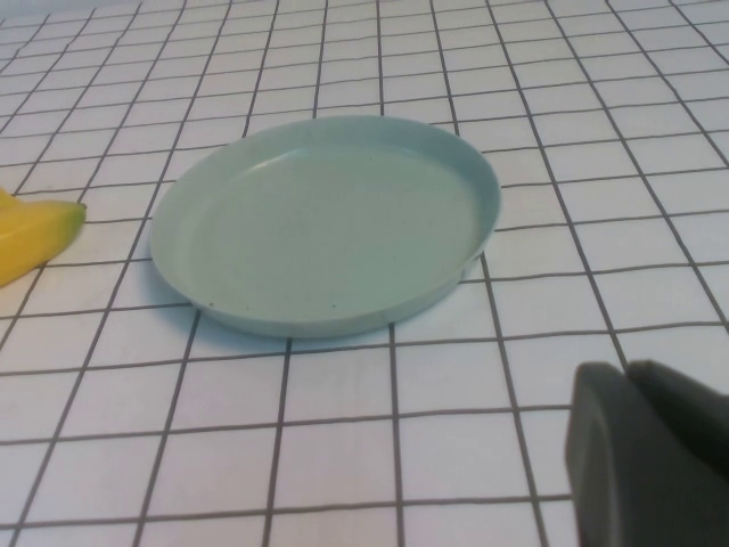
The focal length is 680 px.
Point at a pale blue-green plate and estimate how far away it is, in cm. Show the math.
Position in the image: (327, 227)
Opposite edges: (152, 249), (499, 205)
Size in the image = √((499 − 152)² + (249 − 205)²) = 350 px
Real size ≈ 18.1 cm
Depth = focal length × real size / size in the image = 680 × 18.1 / 350 = 35.2 cm
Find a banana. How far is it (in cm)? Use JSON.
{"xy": [37, 228], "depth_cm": 37.0}
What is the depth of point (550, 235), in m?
0.364
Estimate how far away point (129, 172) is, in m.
0.457
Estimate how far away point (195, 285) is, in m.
0.349
